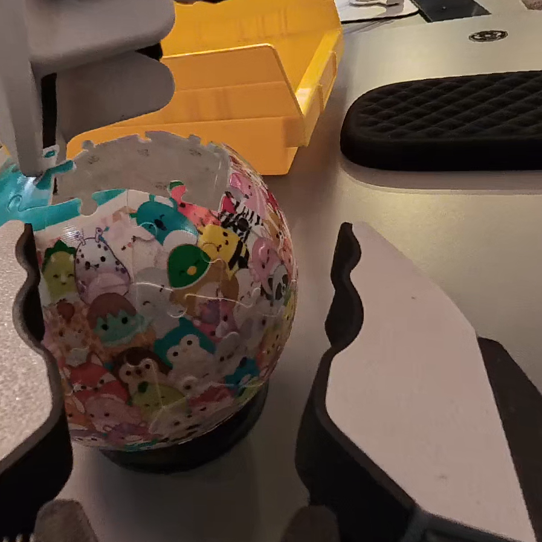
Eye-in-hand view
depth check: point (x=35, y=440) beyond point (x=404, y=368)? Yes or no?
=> no
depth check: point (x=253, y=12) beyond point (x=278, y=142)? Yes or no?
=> yes
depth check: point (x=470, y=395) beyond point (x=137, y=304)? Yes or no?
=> no
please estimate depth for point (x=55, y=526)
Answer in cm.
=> 5.5
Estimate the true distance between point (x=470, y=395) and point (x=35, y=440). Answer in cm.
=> 6.6
